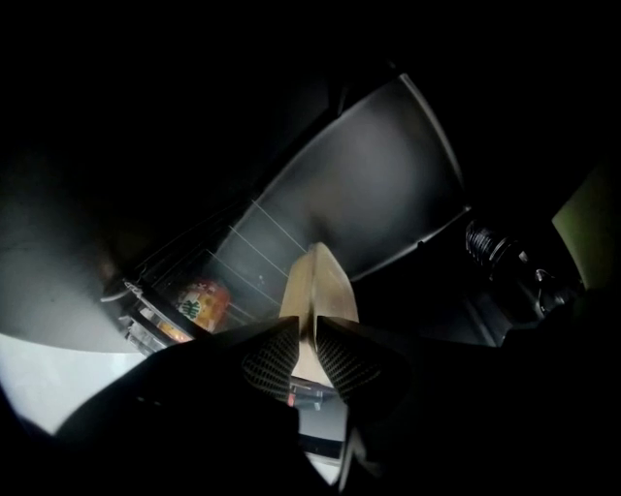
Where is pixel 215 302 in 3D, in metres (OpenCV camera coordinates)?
(-0.148, 0.087, 0.199)

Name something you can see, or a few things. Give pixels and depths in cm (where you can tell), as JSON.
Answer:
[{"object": "colourful packet", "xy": [202, 302], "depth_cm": 18.1}, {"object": "wire shelf", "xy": [248, 248]}, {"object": "container", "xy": [317, 285]}]

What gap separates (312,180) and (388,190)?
0.147 metres

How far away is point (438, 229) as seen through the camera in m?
0.265

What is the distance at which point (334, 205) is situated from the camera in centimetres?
28.3

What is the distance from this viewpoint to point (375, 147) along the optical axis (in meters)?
0.222

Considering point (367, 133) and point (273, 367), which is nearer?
point (273, 367)

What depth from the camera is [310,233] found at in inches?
12.45

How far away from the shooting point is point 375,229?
29.5cm

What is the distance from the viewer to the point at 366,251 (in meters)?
0.323

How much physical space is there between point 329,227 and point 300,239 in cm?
7.0

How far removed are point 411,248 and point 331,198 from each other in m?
0.214

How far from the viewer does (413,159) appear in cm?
21.9

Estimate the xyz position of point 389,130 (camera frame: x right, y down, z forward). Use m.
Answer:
(0.141, -0.209, 0.202)

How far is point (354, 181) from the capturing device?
256 millimetres

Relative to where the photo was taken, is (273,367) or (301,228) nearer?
(273,367)

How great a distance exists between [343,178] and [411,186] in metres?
0.137

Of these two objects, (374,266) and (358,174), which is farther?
(374,266)
